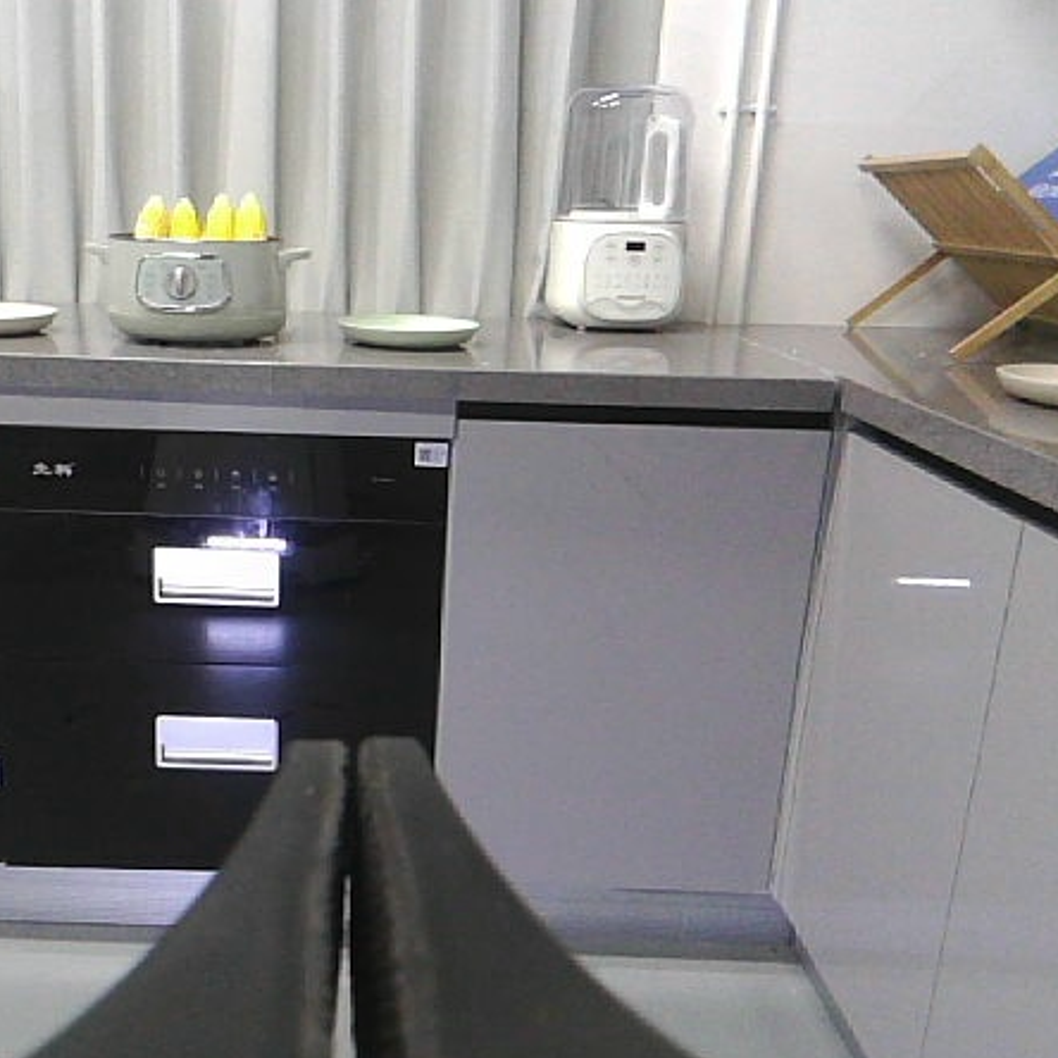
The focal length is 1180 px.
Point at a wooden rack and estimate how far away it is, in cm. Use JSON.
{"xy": [990, 237], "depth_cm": 170.5}
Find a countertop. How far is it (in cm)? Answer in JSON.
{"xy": [310, 356], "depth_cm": 149.9}
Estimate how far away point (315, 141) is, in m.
1.962
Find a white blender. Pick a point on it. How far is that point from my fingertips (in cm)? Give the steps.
Where the fingertips would meet: at (359, 829), depth ~ 12.0 cm
White blender: at (620, 213), depth ~ 183.7 cm
Forward = object depth - fingertip depth = 183.7 - 12.0 = 171.7 cm
Right of the fingertips ~ 40.5 cm
Down from the fingertips ~ -52.8 cm
Total distance = sqrt(forward**2 + right**2 + down**2) = sqrt(171.7**2 + 40.5**2 + (-52.8)**2) = 184.1 cm
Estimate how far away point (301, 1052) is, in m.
0.067
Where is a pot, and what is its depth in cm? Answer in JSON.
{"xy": [184, 289], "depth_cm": 149.3}
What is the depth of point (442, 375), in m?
1.435
